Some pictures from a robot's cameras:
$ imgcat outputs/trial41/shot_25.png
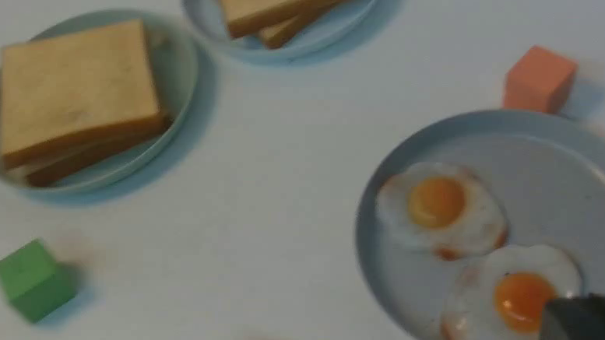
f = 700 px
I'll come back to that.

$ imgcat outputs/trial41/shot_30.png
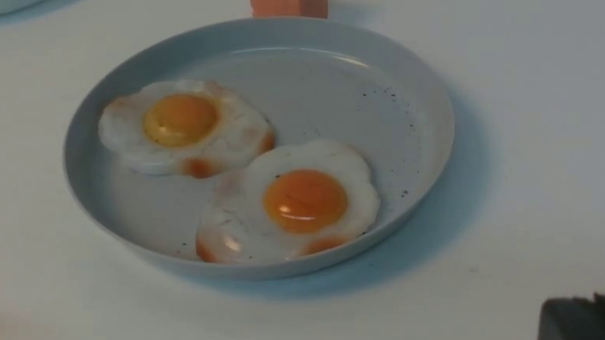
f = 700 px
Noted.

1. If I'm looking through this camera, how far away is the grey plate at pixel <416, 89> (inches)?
14.3 inches
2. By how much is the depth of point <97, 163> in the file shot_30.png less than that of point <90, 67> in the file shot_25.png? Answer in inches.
8.5 inches
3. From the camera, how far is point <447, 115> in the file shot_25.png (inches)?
20.4 inches
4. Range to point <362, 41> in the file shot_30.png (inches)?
15.3 inches
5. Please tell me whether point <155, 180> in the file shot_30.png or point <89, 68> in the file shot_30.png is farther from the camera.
point <89, 68> in the file shot_30.png
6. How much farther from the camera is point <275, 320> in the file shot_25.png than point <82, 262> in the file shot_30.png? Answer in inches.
5.6 inches
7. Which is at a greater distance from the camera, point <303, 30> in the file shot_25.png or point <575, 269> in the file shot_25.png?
point <303, 30> in the file shot_25.png
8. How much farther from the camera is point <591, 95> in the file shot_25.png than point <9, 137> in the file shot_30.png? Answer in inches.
5.2 inches
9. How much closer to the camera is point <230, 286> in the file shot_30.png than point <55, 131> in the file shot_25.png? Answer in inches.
9.1 inches
